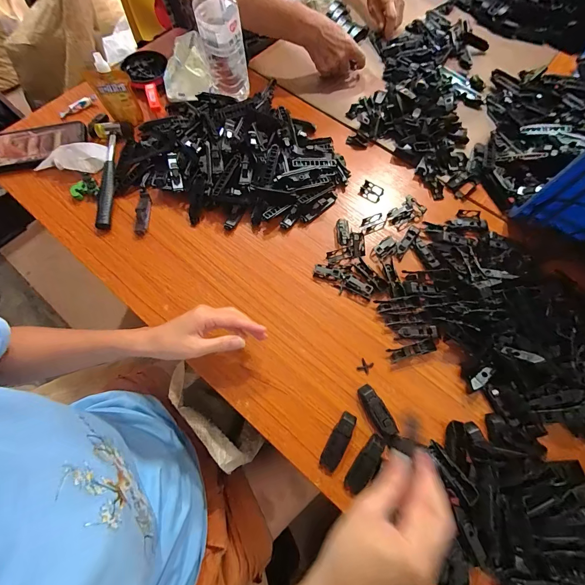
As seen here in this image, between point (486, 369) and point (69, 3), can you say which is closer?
point (486, 369)

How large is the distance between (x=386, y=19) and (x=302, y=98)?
0.905 feet

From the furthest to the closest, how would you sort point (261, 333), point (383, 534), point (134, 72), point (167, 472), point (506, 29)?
point (506, 29), point (134, 72), point (167, 472), point (261, 333), point (383, 534)

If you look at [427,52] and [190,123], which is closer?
[190,123]

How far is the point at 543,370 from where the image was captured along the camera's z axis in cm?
40.5

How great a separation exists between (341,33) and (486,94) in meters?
0.328

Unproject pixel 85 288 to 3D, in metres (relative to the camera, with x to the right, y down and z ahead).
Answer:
(-0.768, -0.020, 1.172)

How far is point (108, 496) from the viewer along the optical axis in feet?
0.942

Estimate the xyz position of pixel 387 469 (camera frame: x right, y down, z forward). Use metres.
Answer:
(0.086, 0.158, 0.289)

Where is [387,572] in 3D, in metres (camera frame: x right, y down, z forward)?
(0.072, 0.210, 0.247)

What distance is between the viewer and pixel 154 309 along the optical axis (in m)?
0.459

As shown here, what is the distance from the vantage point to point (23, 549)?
0.213 m

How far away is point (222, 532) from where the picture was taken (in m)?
0.479

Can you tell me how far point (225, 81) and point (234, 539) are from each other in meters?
0.779

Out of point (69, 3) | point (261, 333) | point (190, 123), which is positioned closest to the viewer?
point (261, 333)

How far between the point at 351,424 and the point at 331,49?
658 millimetres

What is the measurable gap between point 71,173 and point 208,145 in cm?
25.4

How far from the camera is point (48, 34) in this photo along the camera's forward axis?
112.5 centimetres

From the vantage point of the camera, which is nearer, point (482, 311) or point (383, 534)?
point (383, 534)

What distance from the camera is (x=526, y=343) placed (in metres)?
0.412

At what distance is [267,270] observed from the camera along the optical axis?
1.599 feet

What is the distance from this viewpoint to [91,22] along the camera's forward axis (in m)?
1.065
